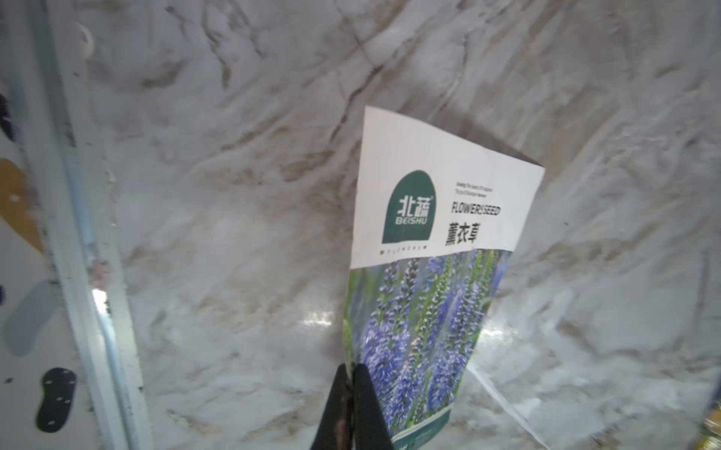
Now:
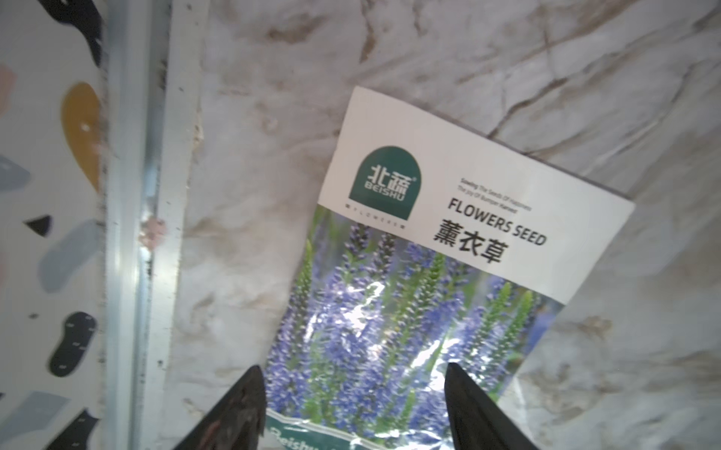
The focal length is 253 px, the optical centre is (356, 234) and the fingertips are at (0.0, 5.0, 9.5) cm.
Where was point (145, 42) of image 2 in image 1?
[43, 110]
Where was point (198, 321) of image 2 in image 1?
[157, 337]
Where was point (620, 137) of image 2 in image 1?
[437, 99]
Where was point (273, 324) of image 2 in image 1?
[223, 320]
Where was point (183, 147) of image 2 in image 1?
[101, 192]
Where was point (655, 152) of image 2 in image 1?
[465, 103]
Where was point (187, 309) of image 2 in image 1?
[145, 329]
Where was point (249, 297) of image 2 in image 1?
[195, 303]
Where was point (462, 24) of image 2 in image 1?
[291, 42]
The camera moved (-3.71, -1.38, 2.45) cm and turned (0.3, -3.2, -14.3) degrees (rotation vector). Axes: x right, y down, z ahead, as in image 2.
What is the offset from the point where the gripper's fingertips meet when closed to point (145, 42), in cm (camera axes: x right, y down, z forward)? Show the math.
In image 1: (43, 110)
Lens distortion: small
Without the rotation = (43, 110) rotated by (-0.3, 3.2, 14.3) degrees = (114, 52)
Disparity in x = 114 - 145 = -31 px
Pixels from centre = 114 - 356 = -242 px
Depth = (focal length * move right - pixels from centre * move ahead) / disparity = (253 * (-3.71) - (-242) * 2.45) / (-31) = (-938.63 - (-592.9)) / (-31) = -345.73 / (-31) = 11.2 cm
Right of the camera ~ -9.3 cm
Down from the camera ~ -8.0 cm
Offset = (right, down, depth) - fingertips = (-9.3, -8.0, 11.2) - (0.0, 5.0, 9.5) = (-9.3, -13.0, 1.7) cm
Between the fingers? no
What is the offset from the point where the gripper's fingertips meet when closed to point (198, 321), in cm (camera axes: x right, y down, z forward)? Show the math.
In image 1: (157, 337)
Lens distortion: small
Without the rotation = (157, 337) rotated by (-0.3, 3.2, 14.3) degrees = (160, 286)
Disparity in x = 160 - 198 = -38 px
Pixels from centre = 160 - 356 = -196 px
Depth = (focal length * move right - pixels from centre * move ahead) / disparity = (253 * (-3.71) - (-196) * 2.45) / (-38) = (-938.63 - (-480.2)) / (-38) = -458.43 / (-38) = 12.1 cm
Right of the camera ~ -7.6 cm
Down from the camera ~ 3.9 cm
Offset = (right, down, depth) - fingertips = (-7.6, 3.9, 12.1) - (0.0, 5.0, 9.5) = (-7.6, -1.1, 2.6) cm
Between the fingers? no
